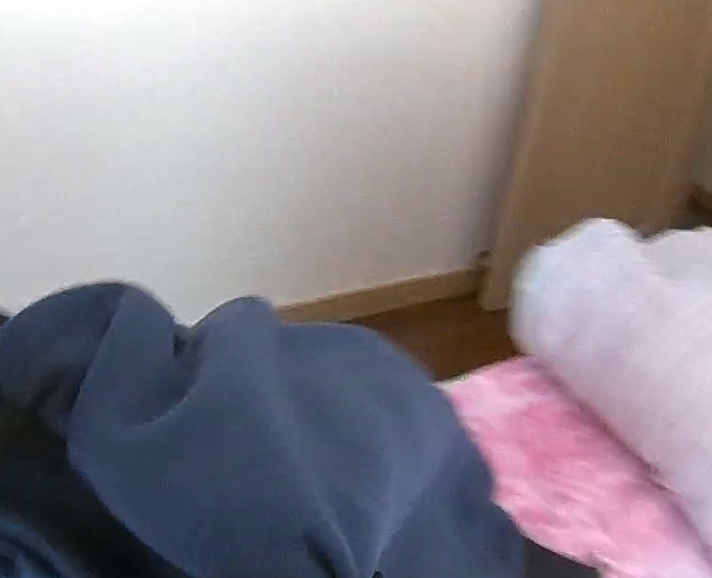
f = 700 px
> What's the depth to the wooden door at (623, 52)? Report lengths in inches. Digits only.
62.1
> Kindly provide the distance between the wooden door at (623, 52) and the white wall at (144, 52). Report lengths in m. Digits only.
1.110
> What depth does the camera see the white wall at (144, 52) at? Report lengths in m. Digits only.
1.161
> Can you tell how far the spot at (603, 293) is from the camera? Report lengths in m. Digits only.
0.655
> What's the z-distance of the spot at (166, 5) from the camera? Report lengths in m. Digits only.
1.139
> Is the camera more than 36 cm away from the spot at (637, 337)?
Yes.
